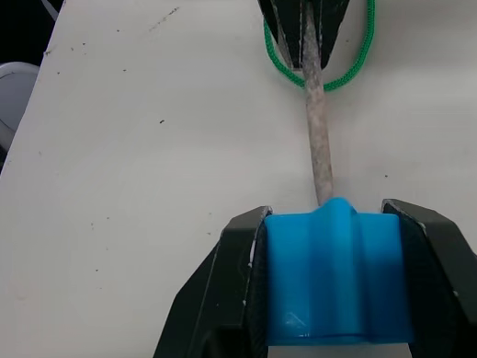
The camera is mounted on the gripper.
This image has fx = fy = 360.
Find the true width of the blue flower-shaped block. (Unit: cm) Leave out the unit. 3.0
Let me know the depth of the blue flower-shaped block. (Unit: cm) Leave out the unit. 7.3
